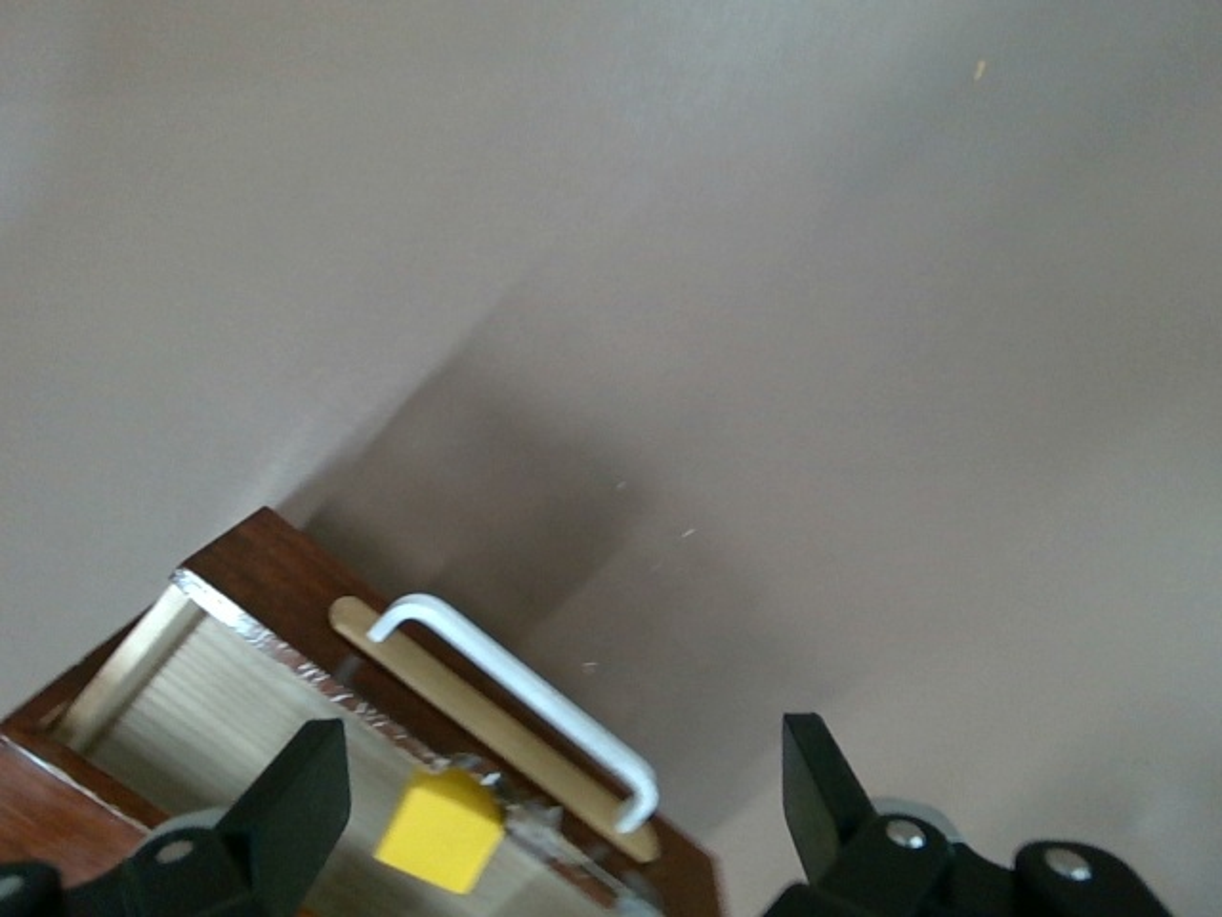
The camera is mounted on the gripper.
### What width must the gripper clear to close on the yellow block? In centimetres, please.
To grasp the yellow block, the gripper must open about 4.7 cm.

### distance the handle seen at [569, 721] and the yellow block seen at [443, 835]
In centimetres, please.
The actual distance between the handle seen at [569, 721] and the yellow block seen at [443, 835] is close to 7.6 cm.

